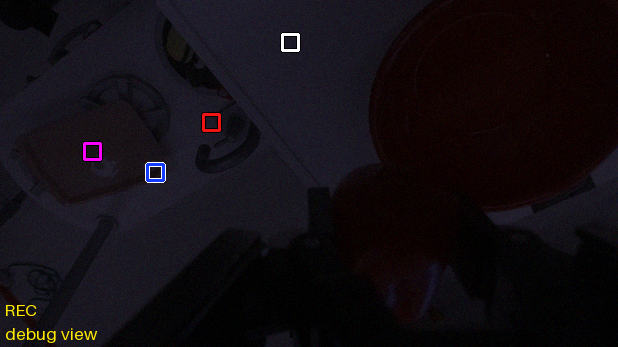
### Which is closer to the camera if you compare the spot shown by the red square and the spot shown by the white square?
spot shown by the white square

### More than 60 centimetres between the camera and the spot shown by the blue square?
Yes.

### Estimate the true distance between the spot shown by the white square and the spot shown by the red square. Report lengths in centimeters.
48.6

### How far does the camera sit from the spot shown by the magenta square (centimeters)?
79.8

